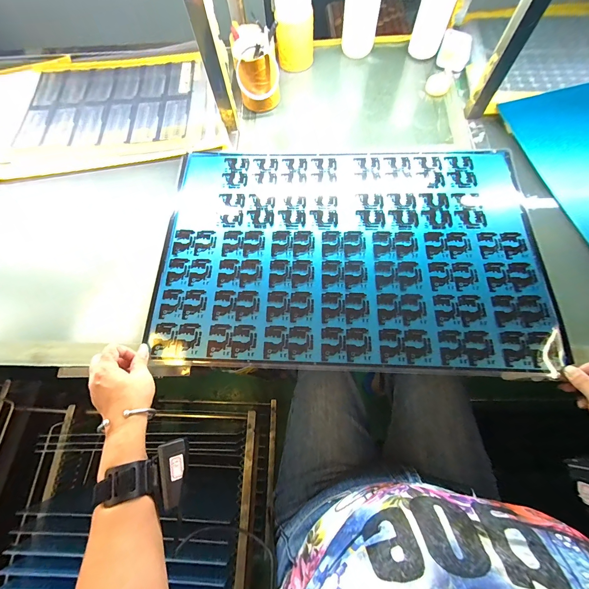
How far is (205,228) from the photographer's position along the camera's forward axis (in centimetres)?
49.9

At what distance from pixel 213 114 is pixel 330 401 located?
25.06 inches

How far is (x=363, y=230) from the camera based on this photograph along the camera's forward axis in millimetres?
482

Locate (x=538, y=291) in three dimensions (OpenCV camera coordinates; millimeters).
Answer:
(382, -5, 431)

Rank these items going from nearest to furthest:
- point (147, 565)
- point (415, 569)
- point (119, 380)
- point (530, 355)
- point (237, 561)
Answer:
point (415, 569) → point (147, 565) → point (119, 380) → point (530, 355) → point (237, 561)

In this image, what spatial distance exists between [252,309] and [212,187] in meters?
0.260

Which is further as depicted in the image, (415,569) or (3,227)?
(3,227)

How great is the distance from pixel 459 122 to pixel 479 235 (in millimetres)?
248

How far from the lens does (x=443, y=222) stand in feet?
1.575

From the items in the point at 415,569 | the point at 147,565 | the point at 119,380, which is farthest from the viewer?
the point at 119,380

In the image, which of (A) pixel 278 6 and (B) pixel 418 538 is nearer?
(B) pixel 418 538

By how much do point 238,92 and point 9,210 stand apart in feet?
1.685

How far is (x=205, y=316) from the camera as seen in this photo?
44.2 centimetres

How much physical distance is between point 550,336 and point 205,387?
3.554 ft

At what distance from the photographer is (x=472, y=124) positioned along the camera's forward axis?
1.743 feet

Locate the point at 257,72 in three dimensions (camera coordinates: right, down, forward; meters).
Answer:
(-0.069, -0.419, 0.518)

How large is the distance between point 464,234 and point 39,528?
944mm

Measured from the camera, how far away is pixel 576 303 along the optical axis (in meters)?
0.470

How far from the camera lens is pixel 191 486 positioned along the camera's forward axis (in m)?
0.758

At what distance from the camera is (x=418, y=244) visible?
1.538 feet

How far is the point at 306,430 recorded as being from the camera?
1.678 feet

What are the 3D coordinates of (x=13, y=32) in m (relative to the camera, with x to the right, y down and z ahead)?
(-1.383, -1.287, 1.356)

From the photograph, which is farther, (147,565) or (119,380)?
(119,380)
